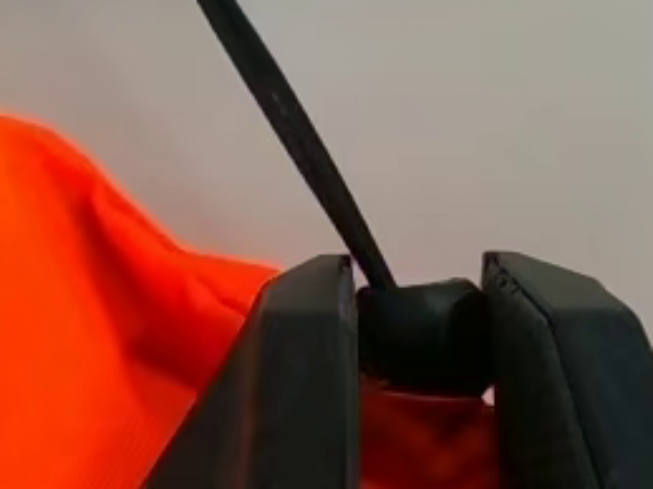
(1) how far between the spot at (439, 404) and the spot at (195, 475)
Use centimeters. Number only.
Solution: 3.4
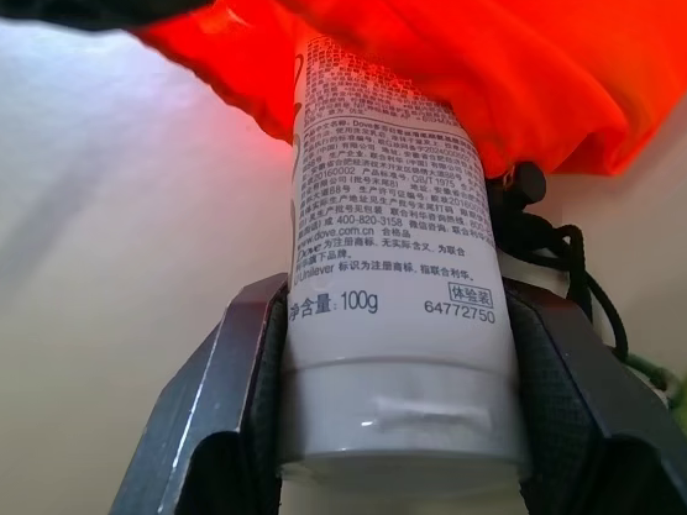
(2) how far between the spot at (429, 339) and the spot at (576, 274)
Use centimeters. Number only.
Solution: 6.5
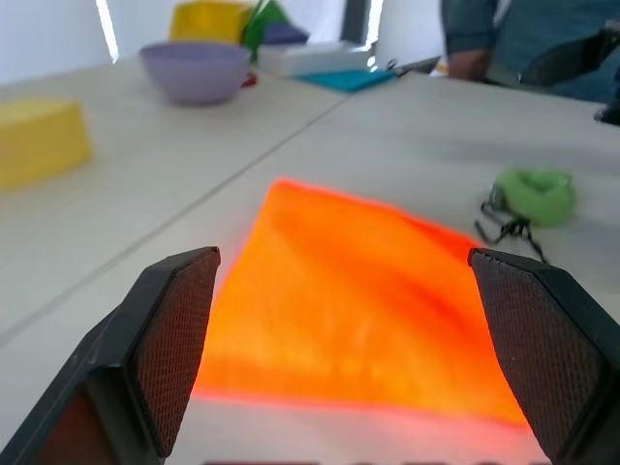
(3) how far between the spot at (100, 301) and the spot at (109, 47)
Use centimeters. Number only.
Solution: 86.4
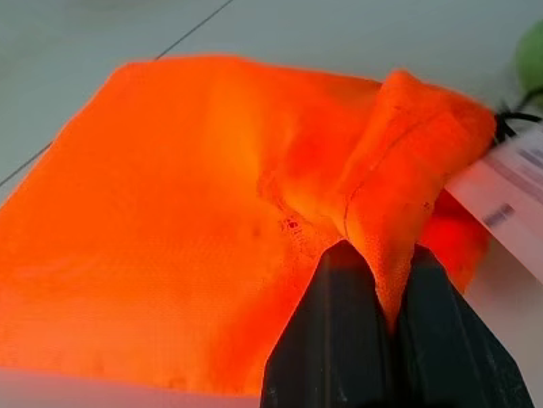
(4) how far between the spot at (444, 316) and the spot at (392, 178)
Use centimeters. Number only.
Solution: 3.3
